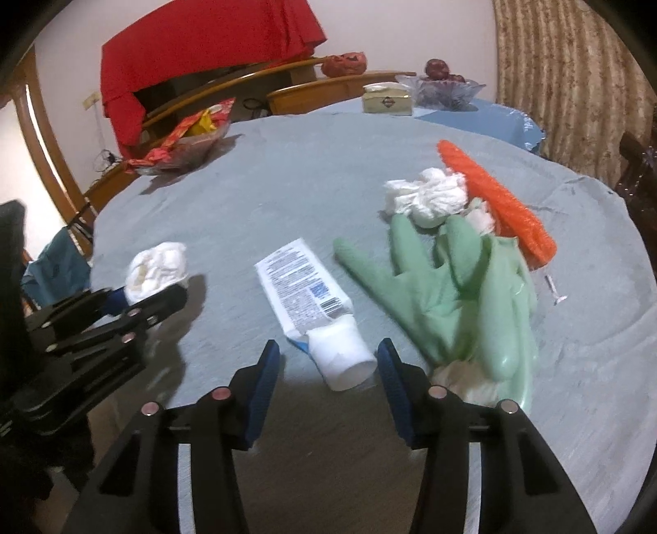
Operator: Give me the range from the camera to the spot at pixel <320, 405>.
Robot: 123 millimeters.
Operator: What depth does the camera see the spot at pixel <169, 208> at?
Robot: 351 millimeters.
Operator: Estimate the distance between the camera and the spot at pixel <405, 126>.
Robot: 391 millimeters.
Operator: Please give distance of the spot at pixel <243, 78> from the spot at pixel <508, 294>.
Robot: 1264 millimeters.
Operator: how far between the spot at pixel <405, 126> and the spot at pixel <320, 405>
Robot: 468 millimeters.
Operator: dist the spot at pixel <289, 202> to the spot at pixel <359, 453>?
Robot: 244 millimeters.
Operator: Checking: how far is the spot at pixel <289, 202> from my camera right now?
Robot: 267 millimeters.
